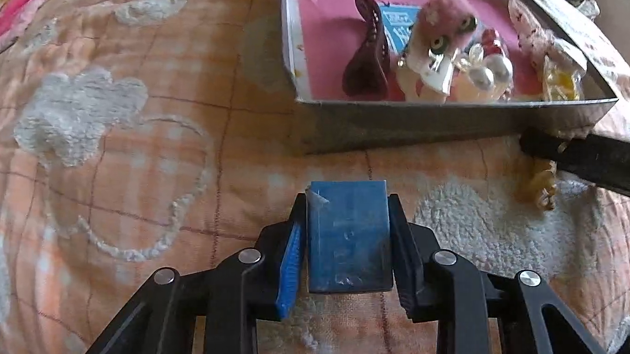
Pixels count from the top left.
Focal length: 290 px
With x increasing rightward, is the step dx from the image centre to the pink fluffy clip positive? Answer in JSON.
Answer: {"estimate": "yes"}
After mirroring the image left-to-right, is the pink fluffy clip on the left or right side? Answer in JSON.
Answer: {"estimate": "left"}
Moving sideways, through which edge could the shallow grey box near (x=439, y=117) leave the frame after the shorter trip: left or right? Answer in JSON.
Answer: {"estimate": "right"}
